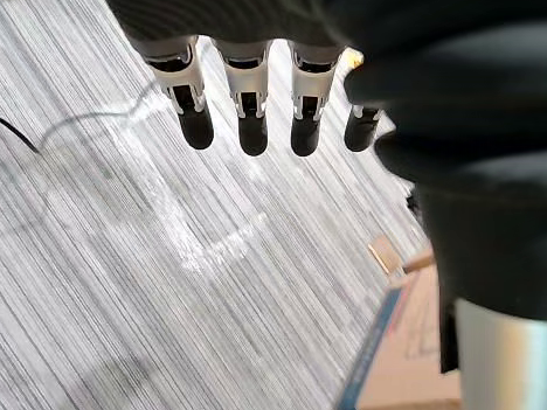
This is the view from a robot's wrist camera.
> Measure the straight-line distance from the cardboard box at (408,356) to the surface at (59,39).
A. 96.8 centimeters B. 199.8 centimeters C. 852.2 centimeters D. 412.7 centimeters
A.
> depth of the surface at (476,333)
A. 2.7 centimeters B. 6.3 centimeters C. 4.1 centimeters D. 9.7 centimeters
B.
> How far is the cardboard box at (408,356) from where the picture was taken?
A. 71.8 centimeters B. 150.8 centimeters
A.
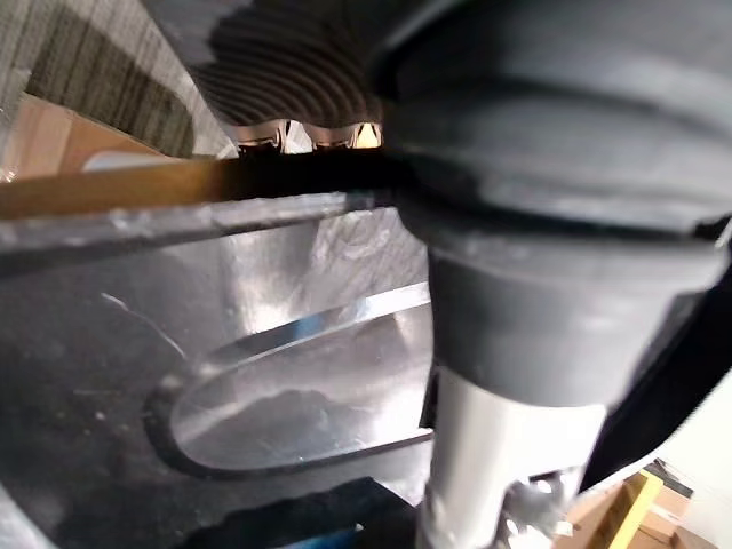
> Measure the straight-line distance from the surface at (518,100) to the shiny shell at (172,343).
A. 43.7 centimeters B. 12.9 centimeters C. 23.8 centimeters
B.
> depth of the shiny shell at (172,343)
A. 40.2 centimeters B. 12.5 centimeters C. 22.4 centimeters
B.
> How far is the surface at (37,444) from where the picture was taken?
A. 12.2 centimeters B. 5.8 centimeters
A.
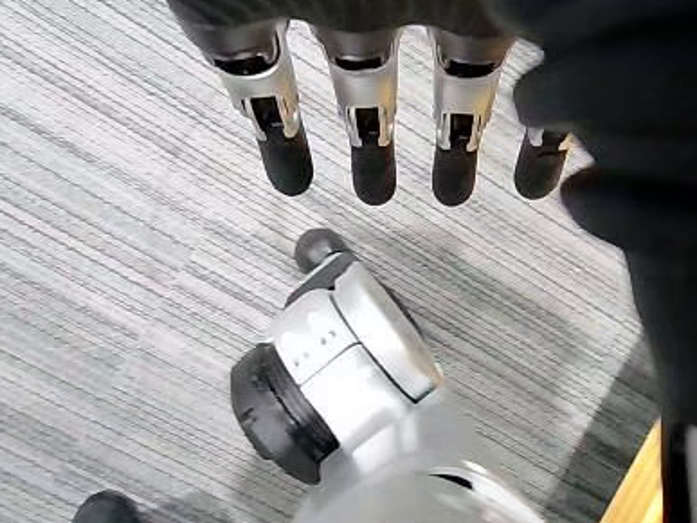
> Measure the straight-line distance from the surface at (159,201) to the surface at (672,325).
A. 60.3 centimeters B. 31.0 centimeters
A.
> depth of the surface at (685,466)
A. 1.7 centimeters B. 3.3 centimeters C. 6.2 centimeters D. 11.8 centimeters
C.
> How far is the grey carpet floor at (0,188) from where the picture was taken?
A. 18.9 centimeters B. 60.5 centimeters C. 27.9 centimeters D. 41.1 centimeters
B.
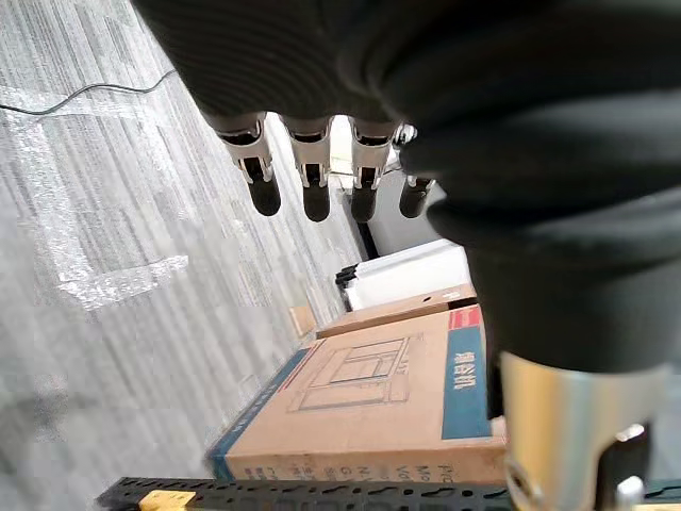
> Measure the straight-line distance from the surface at (452,345) to the cardboard box at (388,409).
A. 37.5 centimeters B. 21.9 centimeters
B.
> depth of the cardboard box at (388,409)
A. 59.9 centimeters B. 28.1 centimeters
A.
> How far is the surface at (403,150) from where the picture was taken?
A. 7.0 centimeters B. 3.4 centimeters
A.
